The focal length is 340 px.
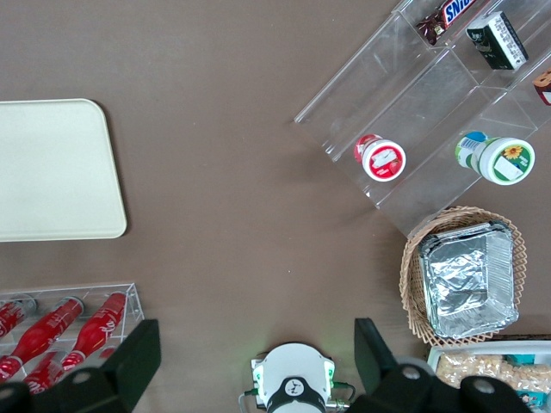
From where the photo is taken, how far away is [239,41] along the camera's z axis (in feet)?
1.806

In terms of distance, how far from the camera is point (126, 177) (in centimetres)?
62.3

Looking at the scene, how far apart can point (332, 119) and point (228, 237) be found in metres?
0.295

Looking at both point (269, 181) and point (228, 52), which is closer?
point (228, 52)

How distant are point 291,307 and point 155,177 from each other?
0.377m

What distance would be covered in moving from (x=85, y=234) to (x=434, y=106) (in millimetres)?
676

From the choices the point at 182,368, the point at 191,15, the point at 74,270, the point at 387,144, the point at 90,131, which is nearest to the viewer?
the point at 387,144

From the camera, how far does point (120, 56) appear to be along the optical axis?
556 mm

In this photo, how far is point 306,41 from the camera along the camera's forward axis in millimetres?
550

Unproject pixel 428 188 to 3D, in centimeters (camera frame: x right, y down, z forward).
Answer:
(24.9, -2.6, 57.9)

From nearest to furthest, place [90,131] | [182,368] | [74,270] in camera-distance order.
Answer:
[90,131] → [74,270] → [182,368]

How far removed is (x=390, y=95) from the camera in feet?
1.887

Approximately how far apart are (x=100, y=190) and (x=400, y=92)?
0.558 meters

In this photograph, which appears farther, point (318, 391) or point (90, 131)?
point (318, 391)

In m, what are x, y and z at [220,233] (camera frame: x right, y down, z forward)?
(-0.116, 0.057, 0.659)

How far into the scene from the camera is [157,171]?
0.619 meters

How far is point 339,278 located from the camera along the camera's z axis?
69.4cm

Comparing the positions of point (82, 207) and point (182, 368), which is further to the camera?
point (182, 368)

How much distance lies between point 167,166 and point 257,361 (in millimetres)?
458

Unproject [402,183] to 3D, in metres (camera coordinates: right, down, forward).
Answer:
(0.211, -0.035, 0.592)

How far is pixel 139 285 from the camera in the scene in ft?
2.298

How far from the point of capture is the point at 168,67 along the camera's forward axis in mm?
562

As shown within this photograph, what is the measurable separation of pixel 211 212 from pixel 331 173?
235mm
